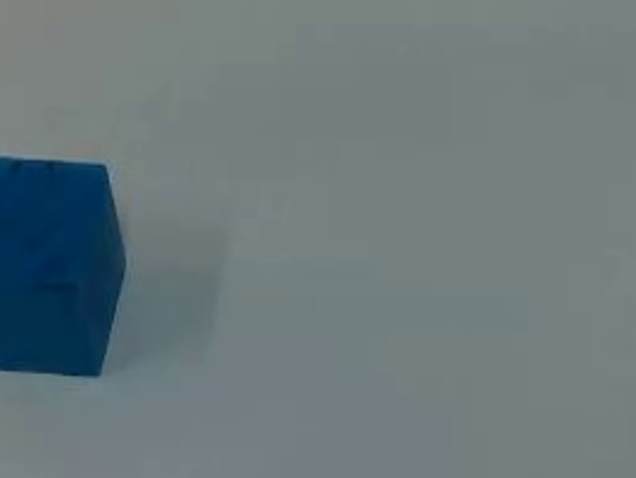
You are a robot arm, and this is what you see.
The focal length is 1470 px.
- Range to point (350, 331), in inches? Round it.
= 19
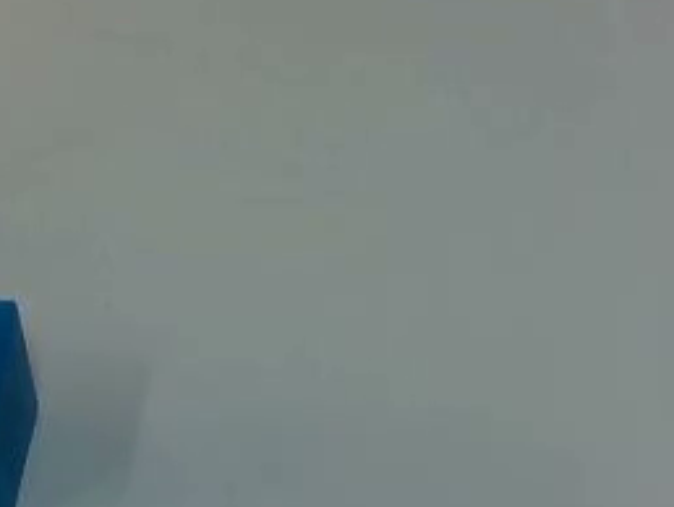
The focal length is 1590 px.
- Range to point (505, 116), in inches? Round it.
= 23
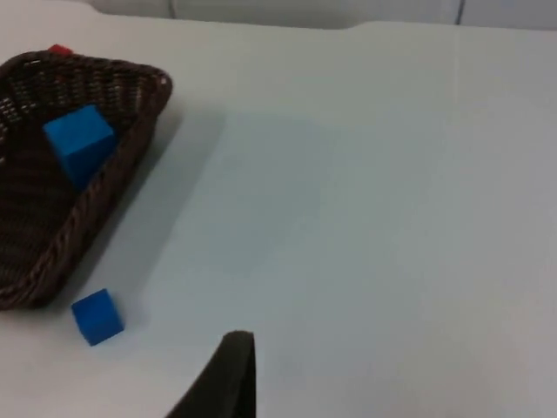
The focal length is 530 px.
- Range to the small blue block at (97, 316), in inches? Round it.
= 16
